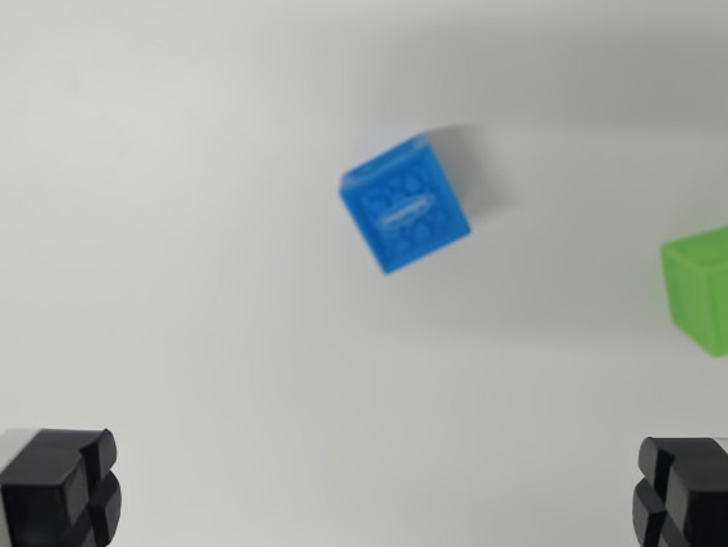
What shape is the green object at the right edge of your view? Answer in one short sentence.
It looks like a cube, partly cut off by the edge of the view.

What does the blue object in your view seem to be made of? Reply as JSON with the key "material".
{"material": "plastic"}

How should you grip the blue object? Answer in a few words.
Align the jaws with two opposite sides.

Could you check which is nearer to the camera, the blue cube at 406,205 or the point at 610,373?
The blue cube at 406,205

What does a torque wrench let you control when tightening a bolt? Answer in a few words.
The torque applied to it.

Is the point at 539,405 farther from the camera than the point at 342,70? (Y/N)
Y

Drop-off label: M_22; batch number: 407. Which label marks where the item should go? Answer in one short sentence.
The item should go to the place labelled M_22.

